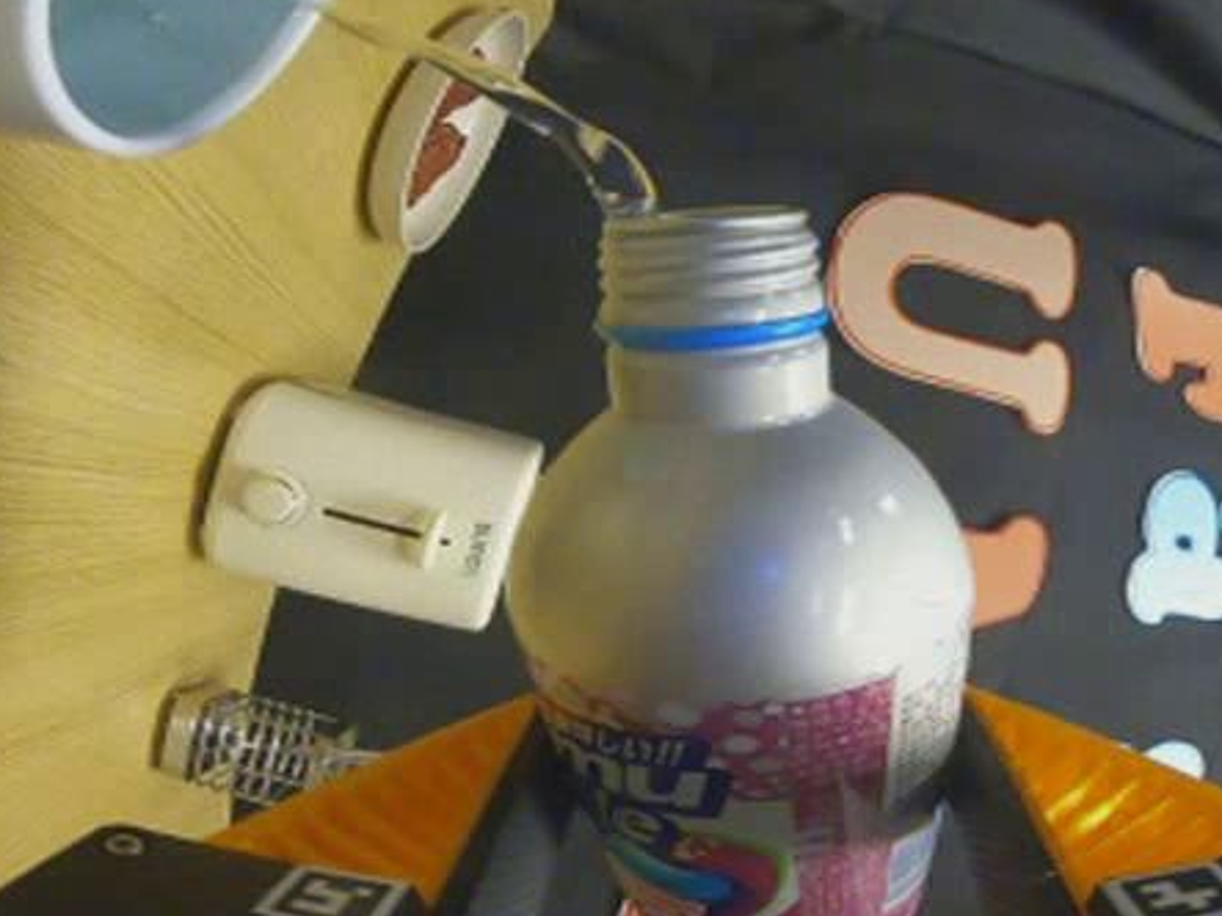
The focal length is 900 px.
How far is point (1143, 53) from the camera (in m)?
0.928
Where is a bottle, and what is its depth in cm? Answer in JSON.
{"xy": [743, 550], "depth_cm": 10.3}
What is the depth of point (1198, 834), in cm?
9.0
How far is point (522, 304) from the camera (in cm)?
79.9
